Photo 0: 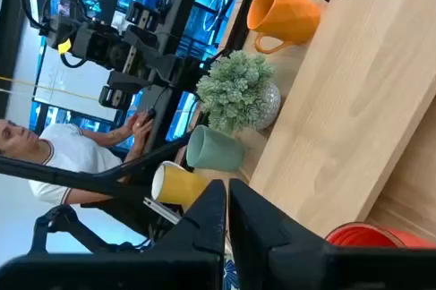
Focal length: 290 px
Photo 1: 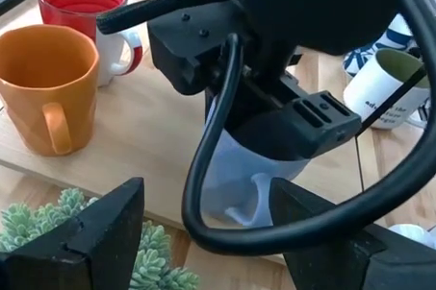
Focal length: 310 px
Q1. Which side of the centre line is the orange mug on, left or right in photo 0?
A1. right

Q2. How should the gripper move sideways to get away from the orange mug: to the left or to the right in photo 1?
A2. right

